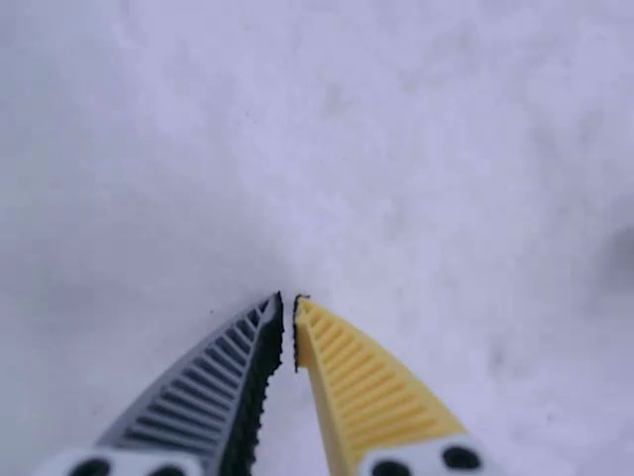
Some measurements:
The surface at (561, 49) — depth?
The depth is 10.2 cm.
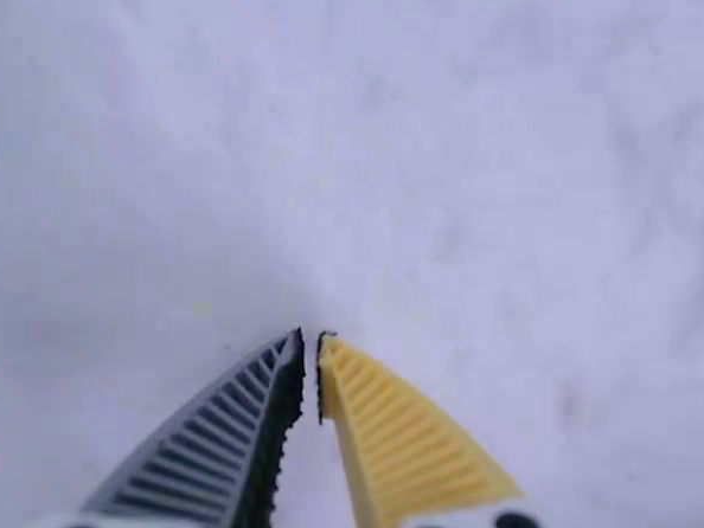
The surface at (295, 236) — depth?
The depth is 12.1 cm.
